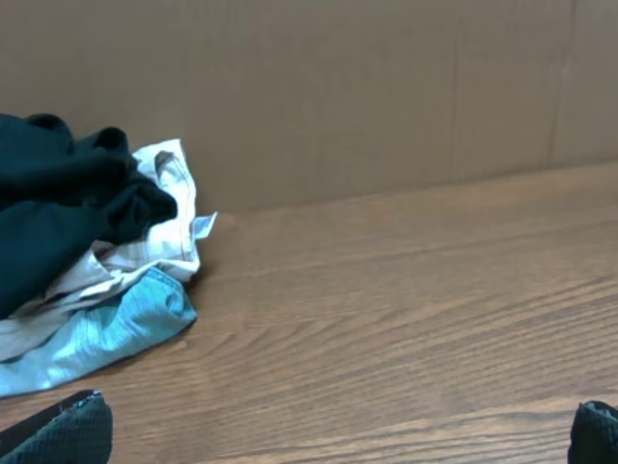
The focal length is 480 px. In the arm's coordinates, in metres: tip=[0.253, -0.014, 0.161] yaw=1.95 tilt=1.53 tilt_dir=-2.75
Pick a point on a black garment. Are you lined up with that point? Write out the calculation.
Black garment: at (8, 194)
Going straight down, the gripper lands: below the image
Error right in the image ≈ -0.250 m
Error up in the image ≈ 0.256 m
Image right, in the arm's axes = (cos(yaw), sin(yaw)) = (cos(1.95), sin(1.95)) = (-0.370, 0.929)
Image up, in the arm's axes = (-sin(yaw), cos(yaw)) = (-0.929, -0.370)
Move = error right * image right + error up * image up = -0.250 * (-0.370, 0.929) + 0.256 * (-0.929, -0.370) = (-0.145, -0.327) m
Goal = tip + move = (0.253, -0.014) + (-0.145, -0.327) = (0.108, -0.341) m
Distance to move = sqrt((-0.145)^2 + (-0.327)^2) = 0.358 m
Lined up (within 0.02 m)? 0.358 >= 0.02, so no
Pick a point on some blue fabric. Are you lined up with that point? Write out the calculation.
Blue fabric: at (110, 330)
Going straight down, the gripper lands: below the image
Error right in the image ≈ -0.187 m
Error up in the image ≈ 0.219 m
Image right, in the arm's axes = (cos(yaw), sin(yaw)) = (cos(1.95), sin(1.95)) = (-0.370, 0.929)
Image up, in the arm's axes = (-sin(yaw), cos(yaw)) = (-0.929, -0.370)
Move = error right * image right + error up * image up = -0.187 * (-0.370, 0.929) + 0.219 * (-0.929, -0.370) = (-0.134, -0.255) m
Goal = tip + move = (0.253, -0.014) + (-0.134, -0.255) = (0.119, -0.269) m
Distance to move = sqrt((-0.134)^2 + (-0.255)^2) = 0.288 m
Lined up (within 0.02 m)? 0.288 >= 0.02, so no
